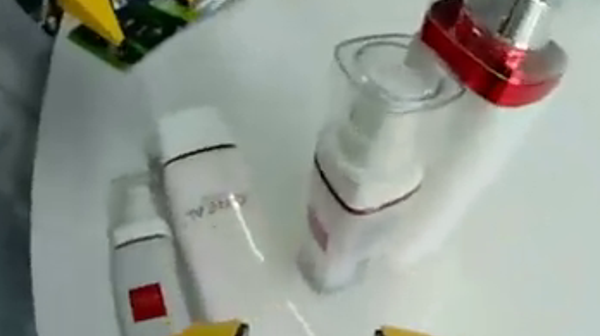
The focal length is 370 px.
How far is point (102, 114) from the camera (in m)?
0.23
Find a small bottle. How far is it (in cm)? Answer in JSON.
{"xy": [368, 164], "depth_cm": 9.6}
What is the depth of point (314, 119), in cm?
23.8
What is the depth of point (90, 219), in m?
0.18
